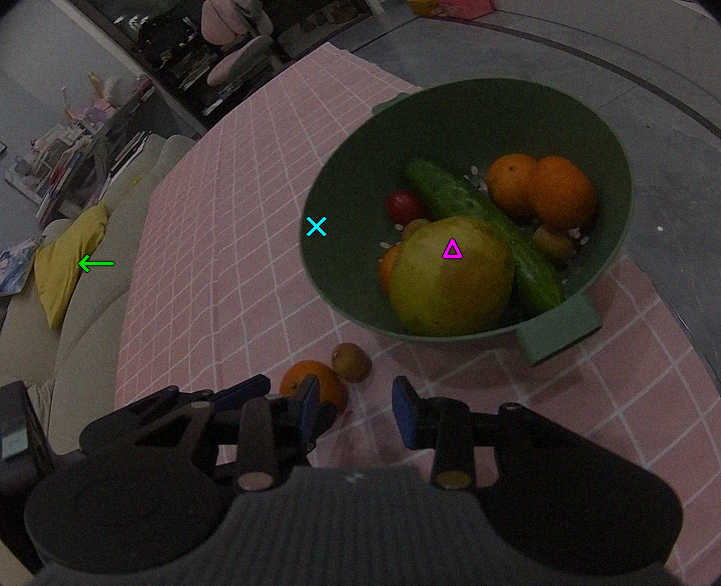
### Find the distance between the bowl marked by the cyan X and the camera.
21.5 centimeters

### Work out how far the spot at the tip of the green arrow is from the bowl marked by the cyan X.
121.1 centimeters

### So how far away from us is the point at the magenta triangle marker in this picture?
14.7 centimeters

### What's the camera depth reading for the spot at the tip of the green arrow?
91.8 centimeters

